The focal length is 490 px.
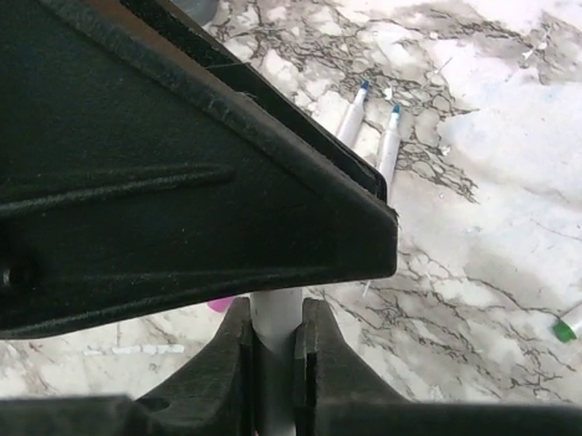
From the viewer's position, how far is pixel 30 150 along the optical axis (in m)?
0.086

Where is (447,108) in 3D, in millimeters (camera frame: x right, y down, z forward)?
(98, -69, 309)

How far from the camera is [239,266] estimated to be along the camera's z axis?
0.312 ft

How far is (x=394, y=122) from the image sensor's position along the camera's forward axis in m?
0.313

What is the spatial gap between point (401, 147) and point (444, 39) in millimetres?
76

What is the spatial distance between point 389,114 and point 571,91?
10.7 centimetres

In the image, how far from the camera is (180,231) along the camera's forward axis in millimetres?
92

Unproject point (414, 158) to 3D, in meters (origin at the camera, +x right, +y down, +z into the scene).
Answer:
(0.078, -0.038, 0.310)

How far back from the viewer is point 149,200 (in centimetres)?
8.9

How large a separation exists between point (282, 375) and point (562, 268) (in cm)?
21.5

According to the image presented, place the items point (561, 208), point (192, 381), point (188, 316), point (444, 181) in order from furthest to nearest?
point (188, 316)
point (444, 181)
point (561, 208)
point (192, 381)

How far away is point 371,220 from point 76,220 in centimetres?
5.5

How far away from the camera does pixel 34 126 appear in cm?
8.5

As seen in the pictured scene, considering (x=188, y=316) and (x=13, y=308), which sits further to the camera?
(x=188, y=316)

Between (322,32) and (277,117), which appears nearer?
(277,117)

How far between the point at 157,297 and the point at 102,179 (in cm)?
2.4

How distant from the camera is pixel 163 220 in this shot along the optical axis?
9.1 centimetres

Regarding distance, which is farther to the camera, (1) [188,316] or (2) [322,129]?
(1) [188,316]

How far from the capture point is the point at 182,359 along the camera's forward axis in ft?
1.120

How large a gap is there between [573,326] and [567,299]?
0.019 meters

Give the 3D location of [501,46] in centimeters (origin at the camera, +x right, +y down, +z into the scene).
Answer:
(13.1, -10.6, 30.5)

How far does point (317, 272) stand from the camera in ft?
0.311

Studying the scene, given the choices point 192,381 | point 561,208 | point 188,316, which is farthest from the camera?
point 188,316
